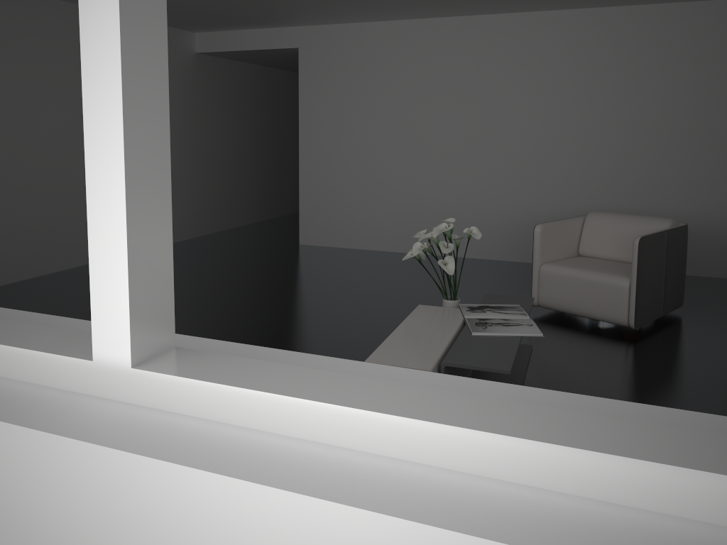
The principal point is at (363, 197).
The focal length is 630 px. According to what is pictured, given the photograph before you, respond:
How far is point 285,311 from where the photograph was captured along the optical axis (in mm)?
4577

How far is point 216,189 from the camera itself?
814 cm

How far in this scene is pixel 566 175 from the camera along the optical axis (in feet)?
20.2

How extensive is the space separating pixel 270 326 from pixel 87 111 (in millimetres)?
3396

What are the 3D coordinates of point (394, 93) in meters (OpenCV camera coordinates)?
(0.33, -1.12, 6.73)

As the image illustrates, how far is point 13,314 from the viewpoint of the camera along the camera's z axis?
1495 millimetres

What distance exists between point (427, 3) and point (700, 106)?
105 inches

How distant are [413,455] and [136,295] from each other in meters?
0.50

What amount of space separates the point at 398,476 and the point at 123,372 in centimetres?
49

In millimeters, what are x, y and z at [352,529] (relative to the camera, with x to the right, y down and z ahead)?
(-22, 662, 1246)

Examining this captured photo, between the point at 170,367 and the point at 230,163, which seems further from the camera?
the point at 230,163

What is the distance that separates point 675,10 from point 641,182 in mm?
1592

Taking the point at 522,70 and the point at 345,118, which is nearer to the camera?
the point at 522,70

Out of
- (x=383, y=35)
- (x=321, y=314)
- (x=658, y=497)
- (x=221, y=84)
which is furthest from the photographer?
(x=221, y=84)

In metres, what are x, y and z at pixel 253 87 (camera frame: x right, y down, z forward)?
(-1.56, -1.56, 8.86)

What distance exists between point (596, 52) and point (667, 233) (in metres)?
2.34

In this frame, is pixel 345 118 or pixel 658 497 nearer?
pixel 658 497

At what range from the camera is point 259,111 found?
356 inches

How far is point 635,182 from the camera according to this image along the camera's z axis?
593cm

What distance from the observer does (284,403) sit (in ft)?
2.97

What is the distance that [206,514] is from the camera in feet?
4.52

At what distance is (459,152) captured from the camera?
6.52 meters

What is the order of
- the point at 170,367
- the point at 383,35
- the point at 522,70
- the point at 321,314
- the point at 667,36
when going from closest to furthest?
the point at 170,367
the point at 321,314
the point at 667,36
the point at 522,70
the point at 383,35
